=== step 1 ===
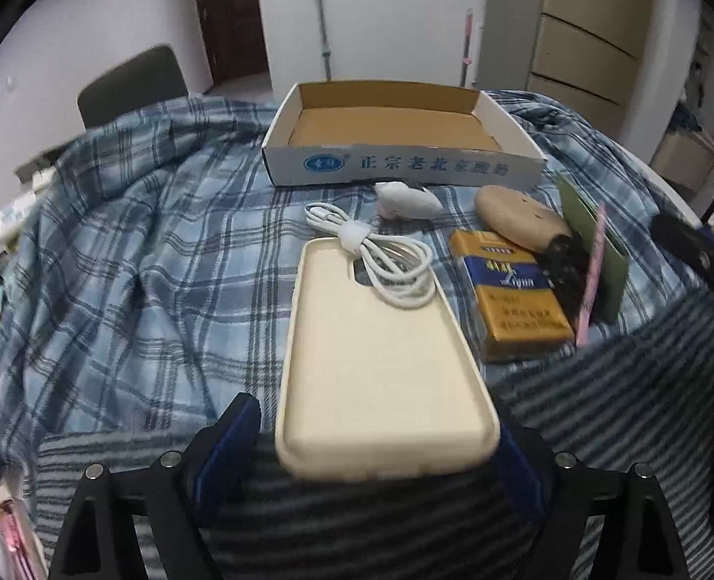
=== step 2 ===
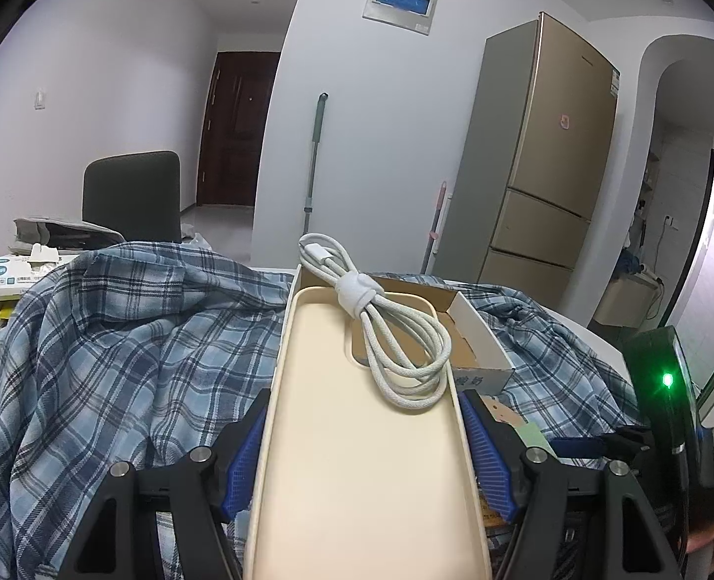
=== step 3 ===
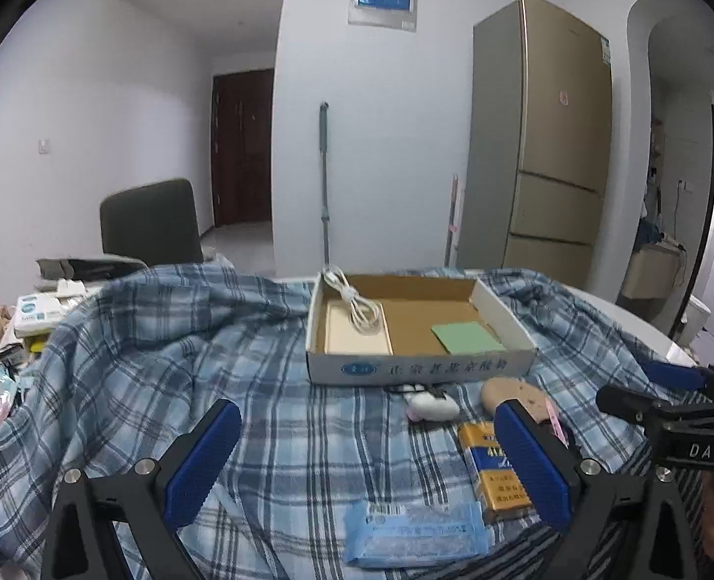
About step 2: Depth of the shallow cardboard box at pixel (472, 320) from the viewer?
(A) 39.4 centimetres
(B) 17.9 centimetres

(A) 39.4 centimetres

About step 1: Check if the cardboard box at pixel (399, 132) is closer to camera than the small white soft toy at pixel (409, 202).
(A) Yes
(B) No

(B) No

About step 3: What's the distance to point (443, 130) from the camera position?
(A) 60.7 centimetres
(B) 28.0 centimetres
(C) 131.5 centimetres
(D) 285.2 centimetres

(C) 131.5 centimetres

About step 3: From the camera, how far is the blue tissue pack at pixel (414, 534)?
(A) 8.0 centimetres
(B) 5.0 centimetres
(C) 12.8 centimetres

(C) 12.8 centimetres

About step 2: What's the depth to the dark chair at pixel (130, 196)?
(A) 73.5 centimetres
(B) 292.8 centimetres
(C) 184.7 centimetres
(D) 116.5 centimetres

(A) 73.5 centimetres

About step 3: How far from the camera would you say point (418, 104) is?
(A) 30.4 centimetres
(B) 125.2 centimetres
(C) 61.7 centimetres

(B) 125.2 centimetres

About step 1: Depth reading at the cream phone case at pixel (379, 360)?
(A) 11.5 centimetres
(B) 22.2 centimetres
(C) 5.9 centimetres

(A) 11.5 centimetres

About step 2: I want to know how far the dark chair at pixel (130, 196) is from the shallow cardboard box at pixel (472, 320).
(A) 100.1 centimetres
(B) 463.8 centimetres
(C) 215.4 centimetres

(A) 100.1 centimetres

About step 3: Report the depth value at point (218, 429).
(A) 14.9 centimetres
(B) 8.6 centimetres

(B) 8.6 centimetres

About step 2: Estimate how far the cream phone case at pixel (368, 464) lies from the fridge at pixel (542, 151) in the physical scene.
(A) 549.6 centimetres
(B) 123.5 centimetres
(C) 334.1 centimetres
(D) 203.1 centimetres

(B) 123.5 centimetres

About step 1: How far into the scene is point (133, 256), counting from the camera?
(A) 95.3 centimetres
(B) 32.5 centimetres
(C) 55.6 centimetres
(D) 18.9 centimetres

(D) 18.9 centimetres

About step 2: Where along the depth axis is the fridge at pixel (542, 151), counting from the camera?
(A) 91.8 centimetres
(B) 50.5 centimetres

(A) 91.8 centimetres

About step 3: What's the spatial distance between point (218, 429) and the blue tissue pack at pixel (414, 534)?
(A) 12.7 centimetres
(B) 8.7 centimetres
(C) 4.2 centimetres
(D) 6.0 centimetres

(A) 12.7 centimetres

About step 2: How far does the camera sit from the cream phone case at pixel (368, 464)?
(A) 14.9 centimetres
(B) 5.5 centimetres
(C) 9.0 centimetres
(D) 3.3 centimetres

(C) 9.0 centimetres

